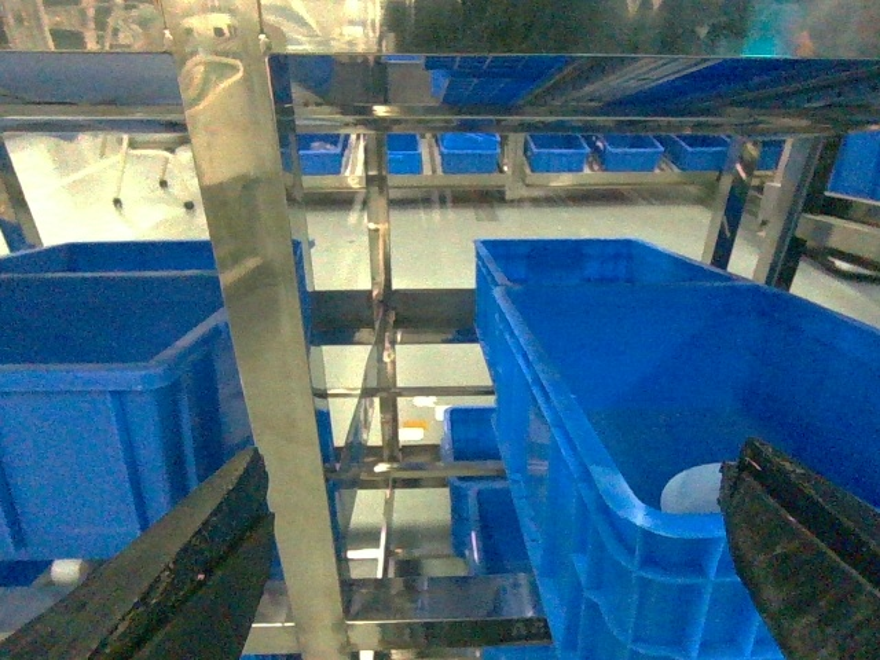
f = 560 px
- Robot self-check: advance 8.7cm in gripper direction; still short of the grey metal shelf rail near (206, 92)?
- yes
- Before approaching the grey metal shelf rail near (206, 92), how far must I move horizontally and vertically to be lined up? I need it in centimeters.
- Aligning the claw with the grey metal shelf rail near (206, 92) in the tool frame takes 10.7cm left and 4.4cm up.
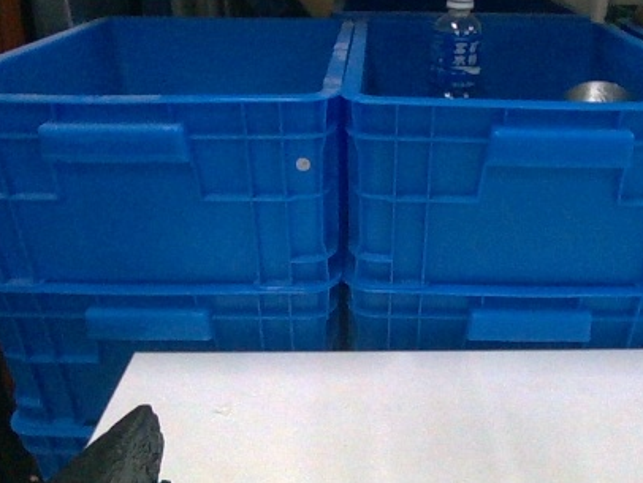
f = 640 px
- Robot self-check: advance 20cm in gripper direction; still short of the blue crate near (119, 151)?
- yes
